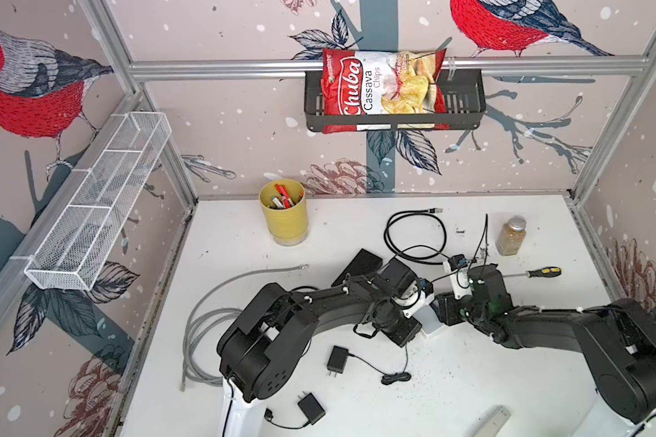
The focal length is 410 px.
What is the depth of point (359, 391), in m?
0.861
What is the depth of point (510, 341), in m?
0.714
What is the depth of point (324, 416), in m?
0.832
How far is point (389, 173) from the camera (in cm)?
122.0
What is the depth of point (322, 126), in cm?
93.4
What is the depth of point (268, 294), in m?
0.552
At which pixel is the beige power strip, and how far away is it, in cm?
(489, 430), 78.0 cm
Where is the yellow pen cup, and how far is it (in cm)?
(285, 202), 106.4 cm
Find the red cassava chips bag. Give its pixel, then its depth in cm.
(354, 83), 89.1 cm
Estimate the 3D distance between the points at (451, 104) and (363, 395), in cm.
68.2
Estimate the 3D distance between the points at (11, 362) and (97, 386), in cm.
22.9
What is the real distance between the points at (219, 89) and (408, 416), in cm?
87.9
